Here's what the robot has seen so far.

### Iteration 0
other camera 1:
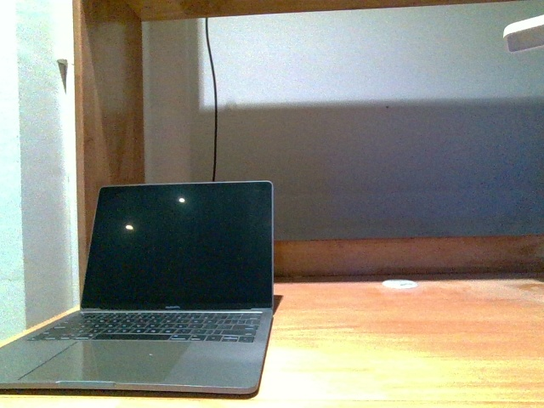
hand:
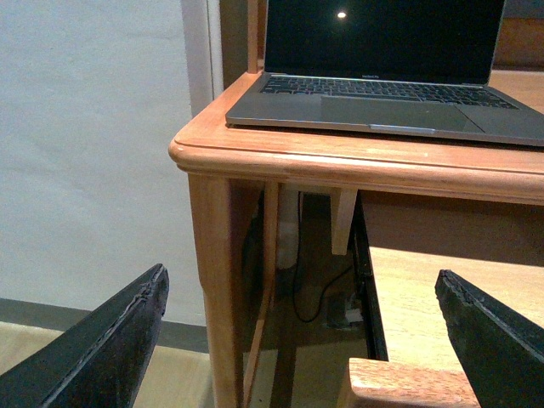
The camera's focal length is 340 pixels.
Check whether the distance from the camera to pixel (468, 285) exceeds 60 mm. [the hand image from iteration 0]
yes

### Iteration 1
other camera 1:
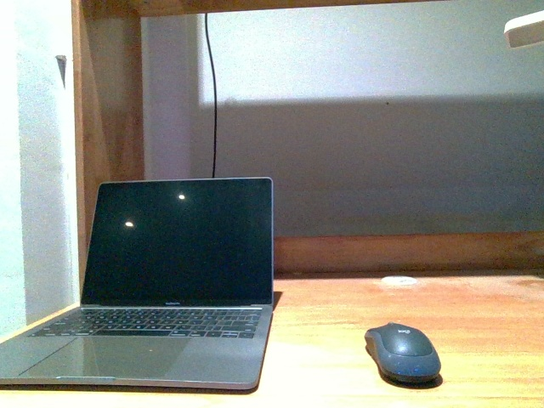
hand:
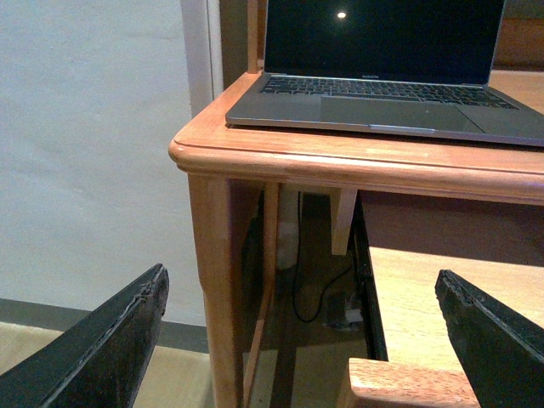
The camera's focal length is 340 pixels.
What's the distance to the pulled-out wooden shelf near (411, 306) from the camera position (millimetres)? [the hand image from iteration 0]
About 238 mm from the camera.
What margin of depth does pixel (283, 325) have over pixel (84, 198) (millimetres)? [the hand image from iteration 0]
Around 388 mm, I think.
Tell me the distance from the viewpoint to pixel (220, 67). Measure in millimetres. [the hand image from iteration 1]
About 619 mm.
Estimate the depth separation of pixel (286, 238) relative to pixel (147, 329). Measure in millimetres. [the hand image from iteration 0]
That's about 952 mm.
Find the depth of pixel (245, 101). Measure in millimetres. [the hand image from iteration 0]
I'd estimate 364 mm.
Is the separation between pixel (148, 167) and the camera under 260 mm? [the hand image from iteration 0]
no
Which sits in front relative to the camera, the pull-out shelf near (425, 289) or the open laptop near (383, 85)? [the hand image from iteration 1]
The pull-out shelf, by the look of it.
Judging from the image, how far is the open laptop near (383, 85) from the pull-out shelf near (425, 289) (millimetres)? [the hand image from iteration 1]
My estimate is 301 mm.
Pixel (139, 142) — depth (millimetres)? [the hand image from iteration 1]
Approximately 619 mm.
